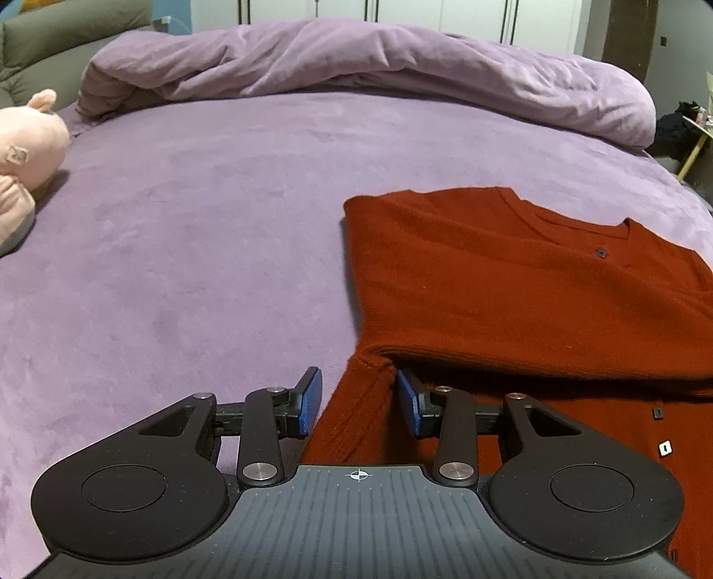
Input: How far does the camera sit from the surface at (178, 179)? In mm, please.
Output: ~336 millimetres.
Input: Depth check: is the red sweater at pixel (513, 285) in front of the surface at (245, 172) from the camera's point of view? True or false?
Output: True.
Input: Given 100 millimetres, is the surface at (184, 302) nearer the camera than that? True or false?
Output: False.
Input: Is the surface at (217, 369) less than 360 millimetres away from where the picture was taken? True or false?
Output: True.
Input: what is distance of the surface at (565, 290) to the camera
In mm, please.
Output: ~182 millimetres.
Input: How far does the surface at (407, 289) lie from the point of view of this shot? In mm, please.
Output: ~186 millimetres.
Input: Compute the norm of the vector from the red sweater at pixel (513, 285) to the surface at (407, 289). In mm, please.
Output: ~66 millimetres.
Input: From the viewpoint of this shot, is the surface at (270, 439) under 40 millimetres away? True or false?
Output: False.
